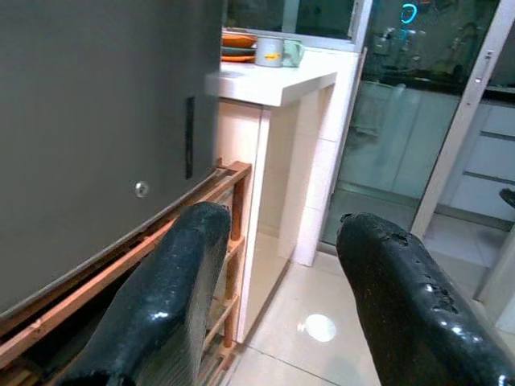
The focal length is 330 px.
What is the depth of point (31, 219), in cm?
26.6
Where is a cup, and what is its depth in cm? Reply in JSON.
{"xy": [270, 46], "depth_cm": 92.7}
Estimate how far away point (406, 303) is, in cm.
6.3
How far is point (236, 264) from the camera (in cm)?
74.7
